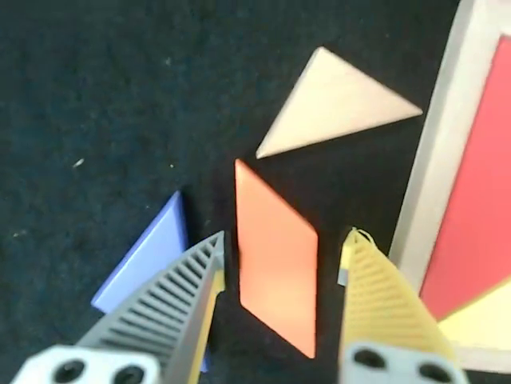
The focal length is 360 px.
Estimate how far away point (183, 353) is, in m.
0.08
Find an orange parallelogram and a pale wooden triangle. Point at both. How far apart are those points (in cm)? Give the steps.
Orange parallelogram: at (275, 256), depth: about 12.0 cm
Pale wooden triangle: at (335, 104), depth: about 10.7 cm
Gap in the image plane: about 5.0 cm
Depth gap = 12.0 - 10.7 = 1.3 cm
Straight-line distance = sqrt(gap in the image plane^2 + depth gap^2) = sqrt(5.0^2 + 1.3^2) = 5.2 cm
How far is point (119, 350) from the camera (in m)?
0.08
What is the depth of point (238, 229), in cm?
11.9
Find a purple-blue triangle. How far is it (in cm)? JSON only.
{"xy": [148, 252], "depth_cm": 11.7}
